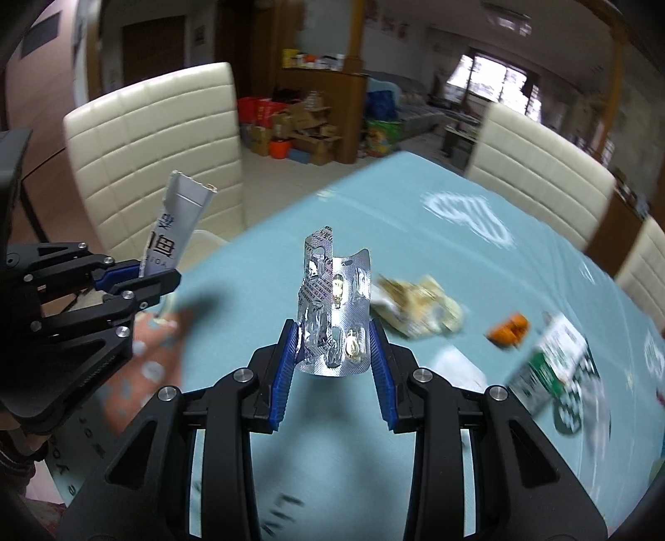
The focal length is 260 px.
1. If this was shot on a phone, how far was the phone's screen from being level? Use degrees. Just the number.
43
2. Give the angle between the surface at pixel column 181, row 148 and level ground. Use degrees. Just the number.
84
